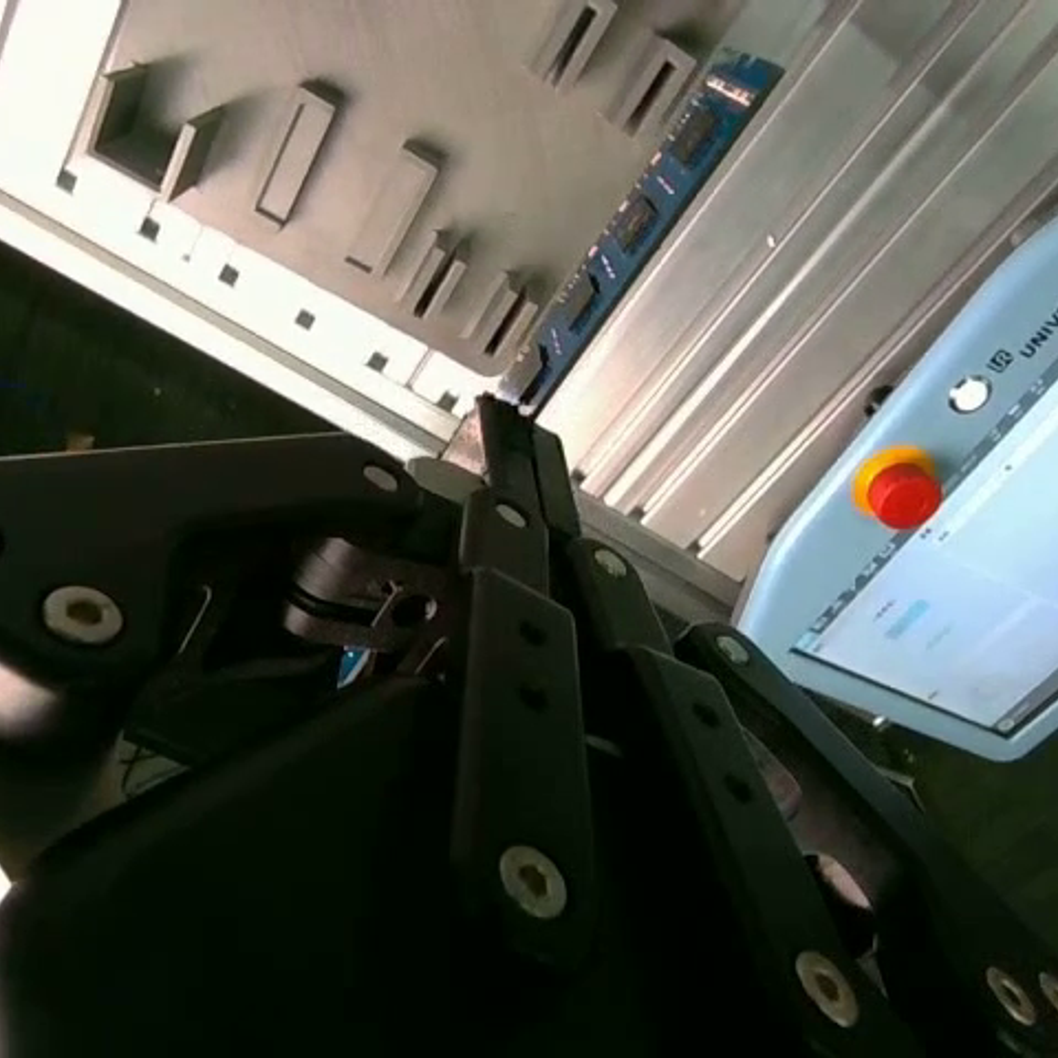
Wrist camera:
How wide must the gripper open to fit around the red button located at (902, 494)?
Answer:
28mm.
